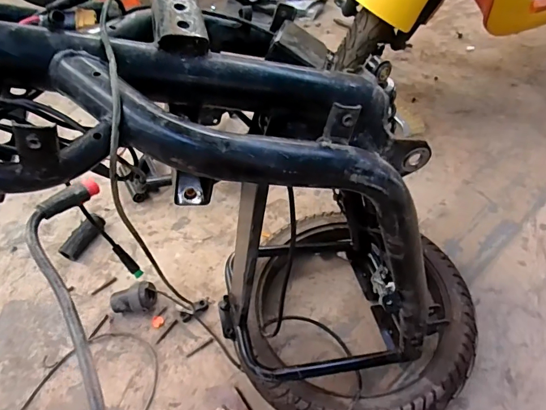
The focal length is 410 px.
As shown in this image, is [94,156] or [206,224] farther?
[206,224]

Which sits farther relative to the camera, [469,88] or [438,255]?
[469,88]

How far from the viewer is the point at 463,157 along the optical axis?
92.1 cm

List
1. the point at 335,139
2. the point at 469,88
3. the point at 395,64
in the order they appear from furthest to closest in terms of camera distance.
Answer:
the point at 395,64
the point at 469,88
the point at 335,139

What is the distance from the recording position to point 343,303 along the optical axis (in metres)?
0.702

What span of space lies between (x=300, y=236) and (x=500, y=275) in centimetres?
35.2

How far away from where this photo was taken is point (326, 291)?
2.364 feet

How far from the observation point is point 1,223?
86.9 centimetres

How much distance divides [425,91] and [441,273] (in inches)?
23.84

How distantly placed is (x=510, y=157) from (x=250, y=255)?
2.356 ft

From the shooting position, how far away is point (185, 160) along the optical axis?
0.839 feet

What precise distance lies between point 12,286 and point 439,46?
4.052 feet

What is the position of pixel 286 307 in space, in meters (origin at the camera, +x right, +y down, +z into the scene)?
(0.022, 0.175, 0.706)

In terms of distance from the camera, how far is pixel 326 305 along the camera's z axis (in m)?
0.705

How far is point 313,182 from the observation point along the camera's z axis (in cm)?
28.1

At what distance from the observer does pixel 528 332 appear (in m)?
0.646

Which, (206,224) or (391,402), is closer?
(391,402)

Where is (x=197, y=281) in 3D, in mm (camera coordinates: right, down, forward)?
(-138, 138, 756)

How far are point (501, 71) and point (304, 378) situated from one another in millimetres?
996

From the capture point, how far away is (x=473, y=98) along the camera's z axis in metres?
1.047

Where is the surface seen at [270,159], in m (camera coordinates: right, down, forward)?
(-0.002, -0.029, 0.263)

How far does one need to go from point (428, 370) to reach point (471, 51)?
0.980 m

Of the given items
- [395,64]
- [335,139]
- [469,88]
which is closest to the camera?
[335,139]
